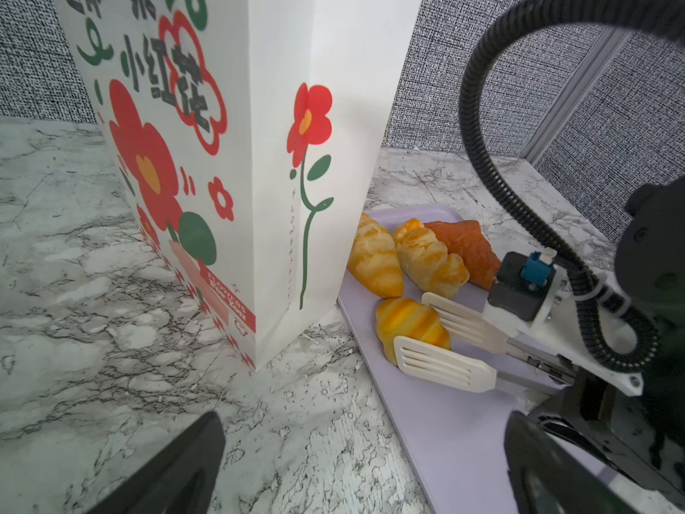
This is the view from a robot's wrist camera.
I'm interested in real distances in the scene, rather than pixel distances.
distance between the point at (422,480) and the point at (191,60) ... 30.1 centimetres
foreground pick, the point at (191,60) vs the point at (422,480) ... The point at (191,60)
camera-nearest of the point at (58,76) and the point at (99,471) ... The point at (99,471)
